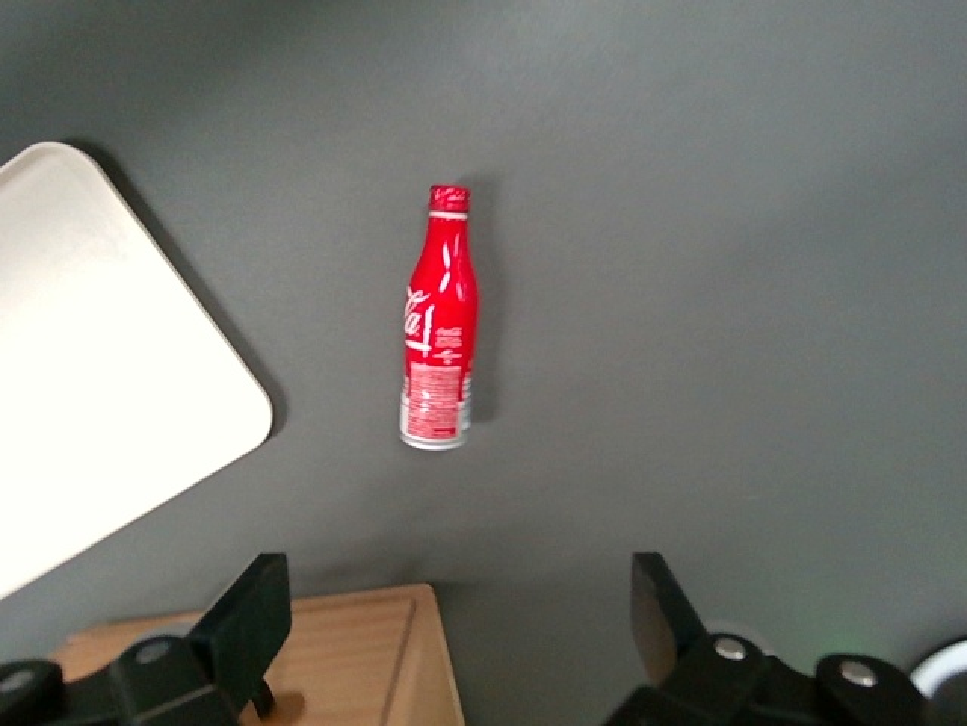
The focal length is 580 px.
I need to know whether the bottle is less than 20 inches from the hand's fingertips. Yes.
